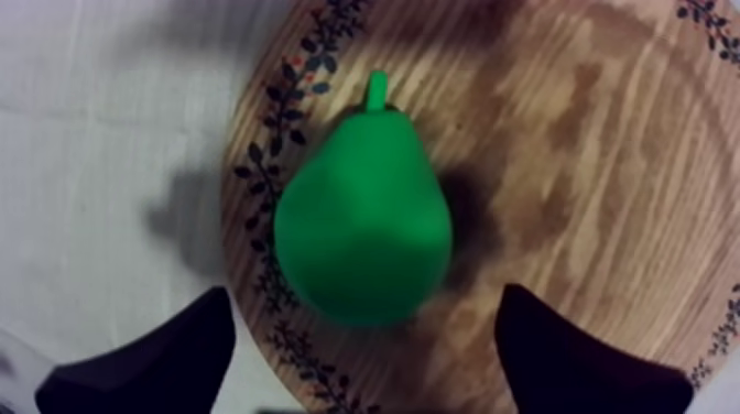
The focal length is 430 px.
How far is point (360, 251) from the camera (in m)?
0.134
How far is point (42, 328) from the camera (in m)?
0.209
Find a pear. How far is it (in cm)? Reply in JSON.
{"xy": [363, 226], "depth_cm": 13.2}
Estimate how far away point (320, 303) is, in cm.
14.3
